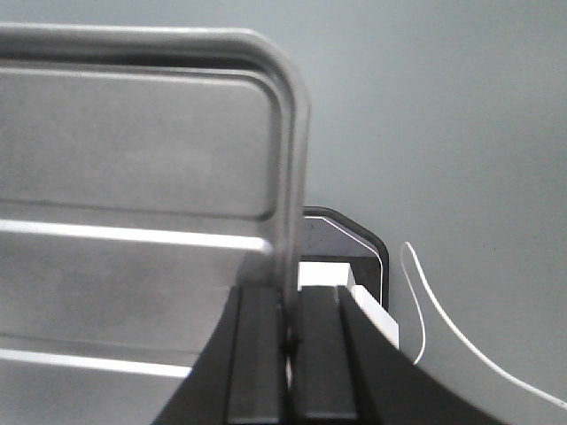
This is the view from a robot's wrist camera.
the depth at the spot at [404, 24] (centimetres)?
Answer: 91 cm
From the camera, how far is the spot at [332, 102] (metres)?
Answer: 1.04 m
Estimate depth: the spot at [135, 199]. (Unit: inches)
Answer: 5 in
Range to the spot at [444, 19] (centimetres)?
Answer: 103 cm
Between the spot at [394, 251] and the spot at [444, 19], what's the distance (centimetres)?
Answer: 57 cm
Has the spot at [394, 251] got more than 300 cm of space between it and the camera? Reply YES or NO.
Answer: NO
